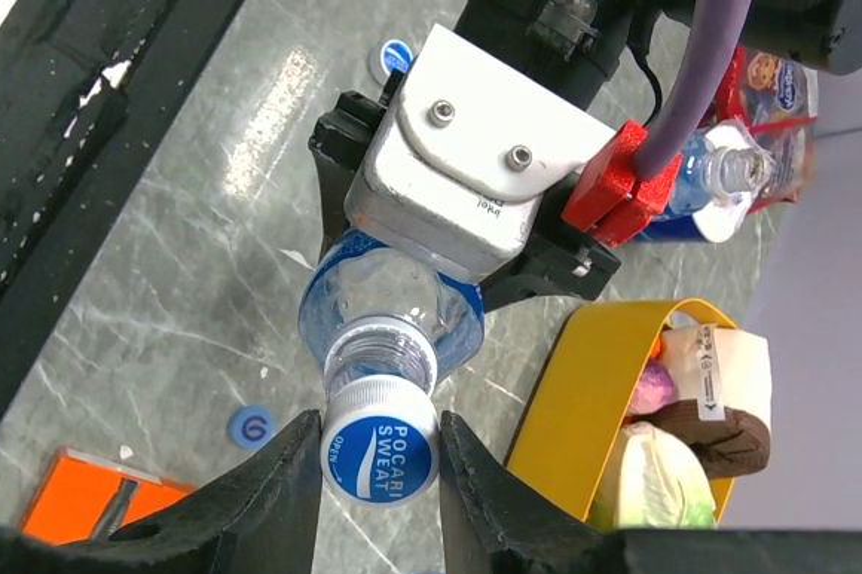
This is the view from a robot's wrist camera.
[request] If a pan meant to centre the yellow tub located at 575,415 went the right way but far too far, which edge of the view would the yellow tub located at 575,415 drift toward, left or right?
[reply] left
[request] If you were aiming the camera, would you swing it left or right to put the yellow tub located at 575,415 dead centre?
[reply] right
